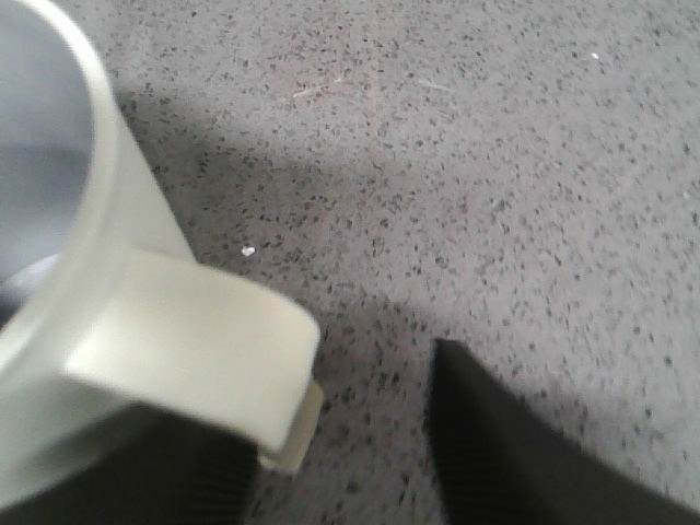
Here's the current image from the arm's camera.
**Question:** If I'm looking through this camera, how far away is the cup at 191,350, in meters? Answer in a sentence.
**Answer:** The depth of the cup at 191,350 is 0.070 m.

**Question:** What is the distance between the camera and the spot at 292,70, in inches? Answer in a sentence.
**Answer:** The camera sees the spot at 292,70 at a depth of 8.0 in.

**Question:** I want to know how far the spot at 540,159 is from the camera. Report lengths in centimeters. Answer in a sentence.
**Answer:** The distance from the camera to the spot at 540,159 is 18.8 cm.

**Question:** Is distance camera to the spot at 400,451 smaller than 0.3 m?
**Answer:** Yep.

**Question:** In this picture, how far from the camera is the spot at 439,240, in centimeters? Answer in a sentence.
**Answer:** The estimated depth of the spot at 439,240 from the camera is 17.2 cm.

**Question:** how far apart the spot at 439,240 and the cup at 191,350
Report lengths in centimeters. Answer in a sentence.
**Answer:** distance from the spot at 439,240 to the cup at 191,350 is roughly 11.4 cm

